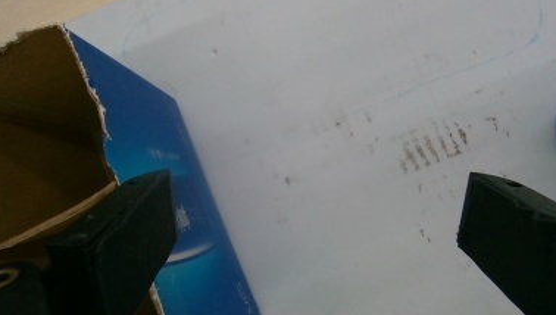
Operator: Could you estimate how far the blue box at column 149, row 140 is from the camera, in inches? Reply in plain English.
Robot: It's 9.1 in away.
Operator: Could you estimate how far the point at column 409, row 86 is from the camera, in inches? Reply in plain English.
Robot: It's 12.7 in away.
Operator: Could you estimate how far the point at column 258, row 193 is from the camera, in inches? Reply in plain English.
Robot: It's 13.0 in away.
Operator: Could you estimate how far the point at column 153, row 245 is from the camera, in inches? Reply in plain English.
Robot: It's 3.3 in away.
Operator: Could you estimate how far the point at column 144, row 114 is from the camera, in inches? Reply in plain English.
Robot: It's 9.6 in away.
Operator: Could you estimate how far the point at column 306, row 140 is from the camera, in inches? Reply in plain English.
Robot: It's 12.9 in away.
